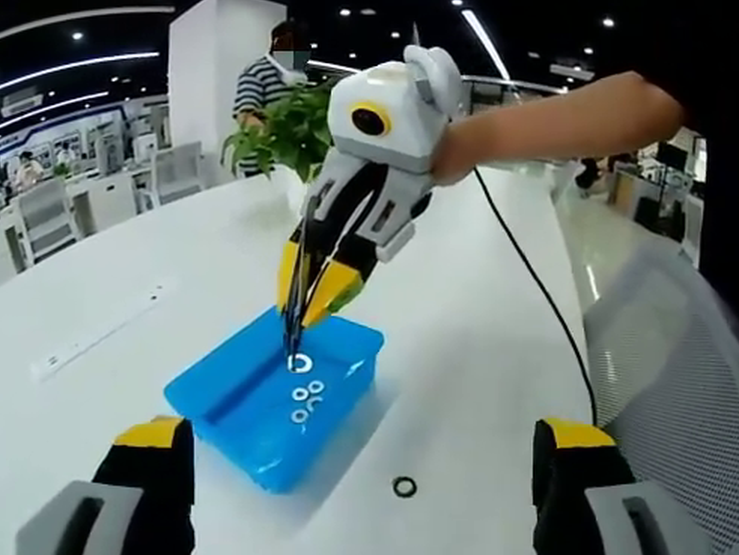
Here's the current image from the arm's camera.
### Need depth of the container near (228, 399) from the camera.
0.262 m

### What depth would a depth sensor at the camera report for pixel (346, 298)?
0.202 m

### Assess if pixel (264, 130) is at a larger distance from the camera than pixel (426, 172). Yes or no?
Yes

### Looking at this photo, what's the depth of the plant near (286, 131)?
0.626 m

### distance camera pixel (575, 391)
0.273 m

### Tell me how far into the scene pixel (261, 202) sits, measured from the camera.
0.870 m

